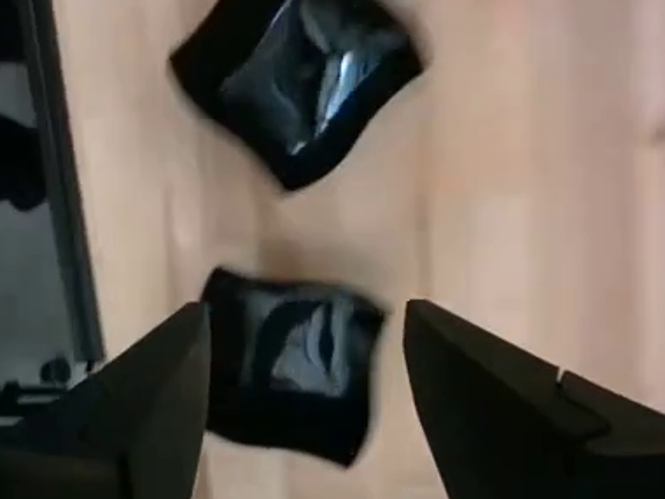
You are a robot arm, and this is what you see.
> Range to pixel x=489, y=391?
about 8.0 cm
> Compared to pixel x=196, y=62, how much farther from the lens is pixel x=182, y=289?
about 4.5 cm
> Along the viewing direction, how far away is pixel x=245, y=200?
about 28.5 cm
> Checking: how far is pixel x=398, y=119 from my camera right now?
about 26.9 cm
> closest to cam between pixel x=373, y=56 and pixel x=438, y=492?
pixel x=373, y=56
